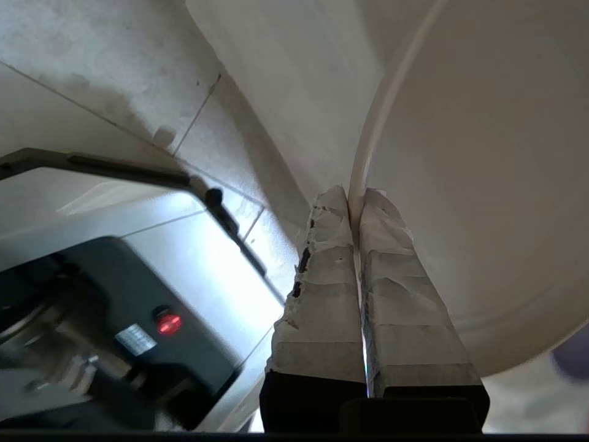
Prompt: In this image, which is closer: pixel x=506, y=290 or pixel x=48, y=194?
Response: Pixel x=506, y=290 sits closer.

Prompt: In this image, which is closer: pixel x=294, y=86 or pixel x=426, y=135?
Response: Pixel x=426, y=135 sits closer.

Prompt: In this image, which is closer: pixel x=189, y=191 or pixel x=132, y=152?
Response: Pixel x=189, y=191 sits closer.

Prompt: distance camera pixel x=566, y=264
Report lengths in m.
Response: I'd estimate 0.192 m.

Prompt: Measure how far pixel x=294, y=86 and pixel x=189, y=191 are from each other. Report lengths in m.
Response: Straight line: 0.219 m.

